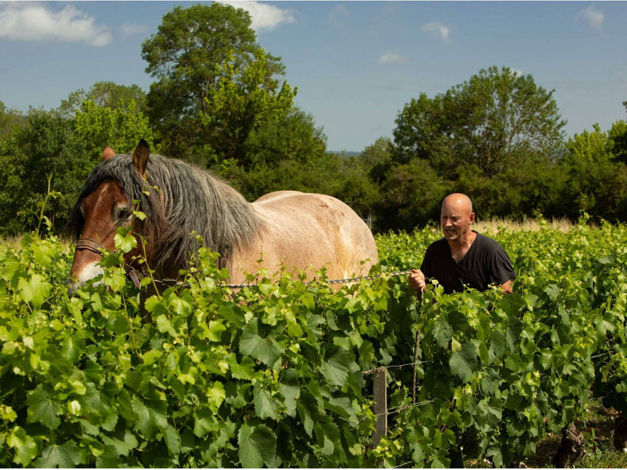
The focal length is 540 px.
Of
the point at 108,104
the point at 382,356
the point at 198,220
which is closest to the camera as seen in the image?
the point at 382,356

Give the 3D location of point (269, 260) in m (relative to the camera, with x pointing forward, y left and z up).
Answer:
(4.36, 0.36, -0.20)

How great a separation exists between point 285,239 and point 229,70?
40.2 metres

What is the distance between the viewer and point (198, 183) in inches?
159

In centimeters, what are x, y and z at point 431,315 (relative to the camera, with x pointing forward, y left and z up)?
(316, -69, -47)

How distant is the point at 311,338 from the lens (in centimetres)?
263

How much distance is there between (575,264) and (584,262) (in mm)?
245

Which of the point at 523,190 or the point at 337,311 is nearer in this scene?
the point at 337,311

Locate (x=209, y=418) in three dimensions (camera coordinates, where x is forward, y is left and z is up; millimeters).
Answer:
(2267, 439, -776)

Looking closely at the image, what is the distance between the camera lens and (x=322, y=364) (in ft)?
8.95

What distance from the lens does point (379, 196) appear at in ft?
136

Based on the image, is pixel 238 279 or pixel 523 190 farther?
pixel 523 190

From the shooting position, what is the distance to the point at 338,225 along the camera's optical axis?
592 cm

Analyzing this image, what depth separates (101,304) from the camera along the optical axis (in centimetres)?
265

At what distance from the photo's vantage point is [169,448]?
7.13 ft

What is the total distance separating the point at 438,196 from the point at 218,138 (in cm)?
1774

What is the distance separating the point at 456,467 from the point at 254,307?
2.15 metres

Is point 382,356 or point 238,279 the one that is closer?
point 382,356

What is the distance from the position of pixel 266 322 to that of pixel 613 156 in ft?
147

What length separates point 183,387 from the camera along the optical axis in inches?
83.8

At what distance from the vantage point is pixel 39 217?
1.89m

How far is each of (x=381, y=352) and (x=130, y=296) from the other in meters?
1.66

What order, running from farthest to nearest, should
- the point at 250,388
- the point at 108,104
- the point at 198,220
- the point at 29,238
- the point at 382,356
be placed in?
the point at 108,104
the point at 198,220
the point at 382,356
the point at 250,388
the point at 29,238
